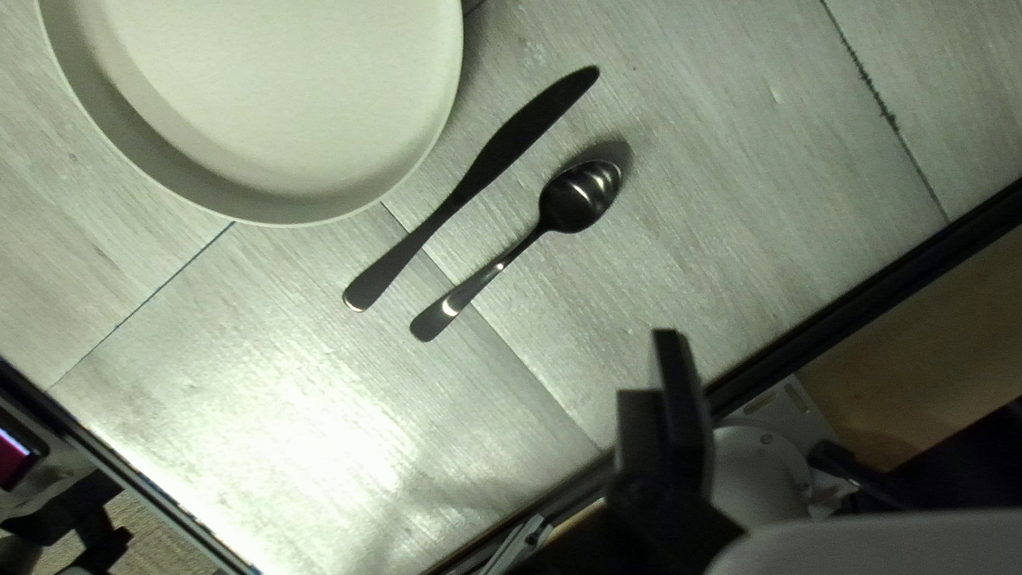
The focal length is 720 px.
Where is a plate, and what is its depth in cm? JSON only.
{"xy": [256, 91], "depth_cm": 46.4}
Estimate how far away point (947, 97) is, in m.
0.476
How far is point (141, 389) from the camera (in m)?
0.550
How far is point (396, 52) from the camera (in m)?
0.456
